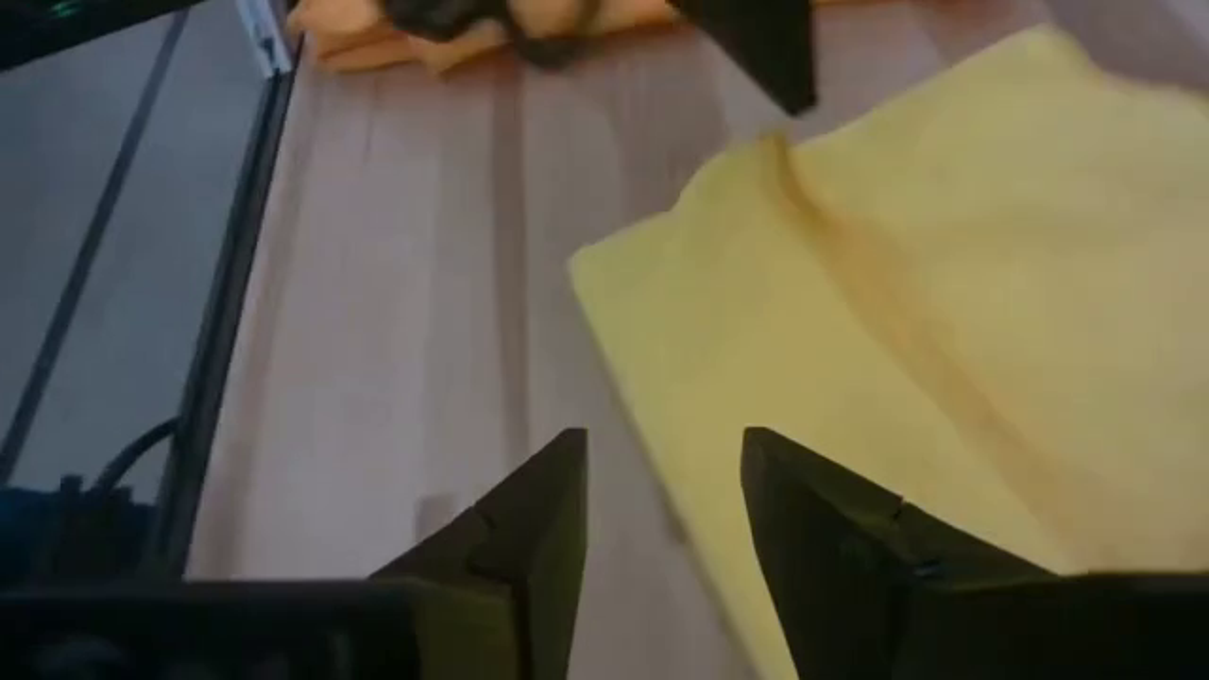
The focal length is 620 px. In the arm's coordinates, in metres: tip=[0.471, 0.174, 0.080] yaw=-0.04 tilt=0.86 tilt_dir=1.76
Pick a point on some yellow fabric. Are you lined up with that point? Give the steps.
Yellow fabric: at (909, 289)
Where the gripper would land if lowered straight down: (716, 536)
Gap right in the image: about 0.070 m
Gap up in the image: about 0.078 m
Image right, in the arm's axes = (cos(yaw), sin(yaw)) = (cos(-0.04), sin(-0.04)) = (0.999, -0.040)
Image up, in the arm's axes = (-sin(yaw), cos(yaw)) = (0.040, 0.999)
Move = gap right * image right + gap up * image up = 0.070 * (0.999, -0.040) + 0.078 * (0.040, 0.999) = (0.073, 0.075) m
New position = tip + move = (0.471, 0.174) + (0.073, 0.075) = (0.544, 0.249) m
Length of the move = sqrt(0.073^2 + 0.075^2) = 0.105 m
Lined up (within 0.02 m)? 0.105 >= 0.02, so no
